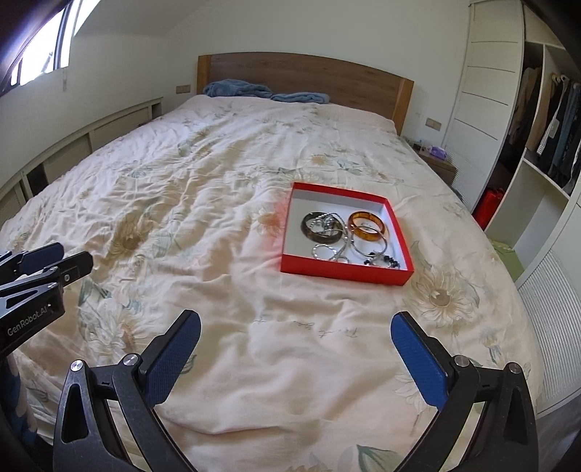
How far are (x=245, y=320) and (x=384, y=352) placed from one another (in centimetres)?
17.8

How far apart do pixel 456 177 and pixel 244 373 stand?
2.06 m

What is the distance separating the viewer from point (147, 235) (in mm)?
345

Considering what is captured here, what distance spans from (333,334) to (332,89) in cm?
186.9

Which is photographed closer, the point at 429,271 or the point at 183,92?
the point at 429,271

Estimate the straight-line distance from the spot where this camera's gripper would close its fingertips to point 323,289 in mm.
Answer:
183

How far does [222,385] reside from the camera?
191mm

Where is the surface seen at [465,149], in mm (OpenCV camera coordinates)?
(1409, -816, 1327)

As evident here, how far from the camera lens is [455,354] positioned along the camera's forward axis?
0.24m

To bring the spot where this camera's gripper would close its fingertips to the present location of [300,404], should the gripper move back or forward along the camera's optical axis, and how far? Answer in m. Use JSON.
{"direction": "forward", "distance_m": 0.053}

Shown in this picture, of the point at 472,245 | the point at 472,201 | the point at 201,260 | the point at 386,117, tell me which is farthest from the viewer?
the point at 386,117

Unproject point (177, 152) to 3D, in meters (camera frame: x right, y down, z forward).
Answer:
(-0.377, -0.303, 0.594)

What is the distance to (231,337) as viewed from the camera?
242 millimetres

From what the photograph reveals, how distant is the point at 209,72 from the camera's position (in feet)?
4.65

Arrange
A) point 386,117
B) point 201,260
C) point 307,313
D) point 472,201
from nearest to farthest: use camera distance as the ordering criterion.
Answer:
1. point 307,313
2. point 201,260
3. point 472,201
4. point 386,117

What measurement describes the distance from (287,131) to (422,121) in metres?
1.55

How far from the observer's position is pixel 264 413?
6.70 inches

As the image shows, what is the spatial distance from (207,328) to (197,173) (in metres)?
0.39

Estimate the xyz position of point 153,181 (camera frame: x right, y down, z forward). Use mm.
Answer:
(-355, -165, 462)

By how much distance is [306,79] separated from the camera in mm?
1439

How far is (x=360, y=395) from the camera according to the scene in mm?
190

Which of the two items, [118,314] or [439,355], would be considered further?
[118,314]

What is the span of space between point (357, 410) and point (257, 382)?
0.354ft

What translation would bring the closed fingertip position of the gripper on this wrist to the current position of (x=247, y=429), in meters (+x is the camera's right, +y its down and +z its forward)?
(-0.046, 0.132, 0.025)

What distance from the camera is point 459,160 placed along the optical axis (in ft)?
4.70

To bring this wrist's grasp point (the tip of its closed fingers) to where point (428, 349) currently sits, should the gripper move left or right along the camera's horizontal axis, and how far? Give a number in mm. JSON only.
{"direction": "right", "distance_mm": 51}
